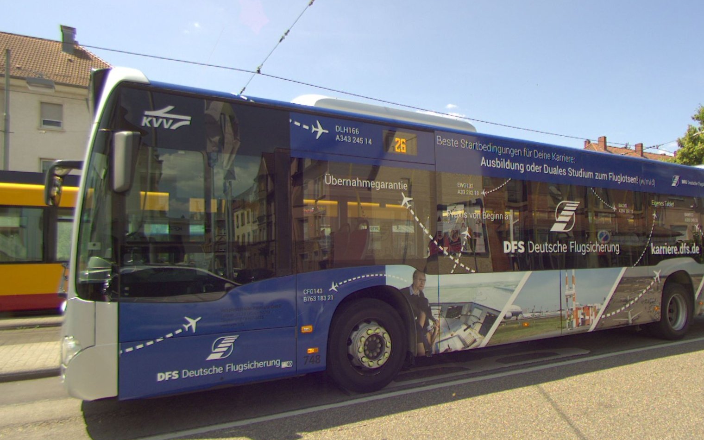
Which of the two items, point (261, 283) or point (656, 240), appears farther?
point (656, 240)

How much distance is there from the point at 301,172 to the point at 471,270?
279 cm

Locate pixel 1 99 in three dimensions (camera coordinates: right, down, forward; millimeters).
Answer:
(-15332, -5035, 20938)

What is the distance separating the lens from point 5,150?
24.4 metres

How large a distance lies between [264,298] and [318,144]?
1.54 m

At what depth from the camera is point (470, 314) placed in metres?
5.32

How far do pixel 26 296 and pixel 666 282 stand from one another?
12.9 m

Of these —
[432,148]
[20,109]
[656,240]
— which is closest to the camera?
[432,148]

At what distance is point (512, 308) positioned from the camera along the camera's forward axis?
5610mm

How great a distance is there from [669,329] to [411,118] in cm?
575

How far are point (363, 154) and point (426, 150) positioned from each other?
2.81 feet

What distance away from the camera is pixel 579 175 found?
644cm

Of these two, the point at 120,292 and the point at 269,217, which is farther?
the point at 269,217

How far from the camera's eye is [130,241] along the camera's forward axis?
3758 mm

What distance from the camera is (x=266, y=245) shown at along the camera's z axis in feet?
13.6

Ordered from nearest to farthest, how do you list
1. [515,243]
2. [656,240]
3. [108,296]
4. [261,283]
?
[108,296] → [261,283] → [515,243] → [656,240]

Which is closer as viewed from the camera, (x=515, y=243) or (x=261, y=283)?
(x=261, y=283)

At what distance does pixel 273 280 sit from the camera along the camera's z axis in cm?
425

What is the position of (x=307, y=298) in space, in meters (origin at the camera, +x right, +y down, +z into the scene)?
(-0.42, 0.73, 4.40)

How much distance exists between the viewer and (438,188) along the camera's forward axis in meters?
7.94

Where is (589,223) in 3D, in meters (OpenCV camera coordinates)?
(4.15, 0.05, 7.75)

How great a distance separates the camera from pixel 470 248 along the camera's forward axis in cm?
776

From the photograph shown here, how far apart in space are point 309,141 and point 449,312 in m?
2.44
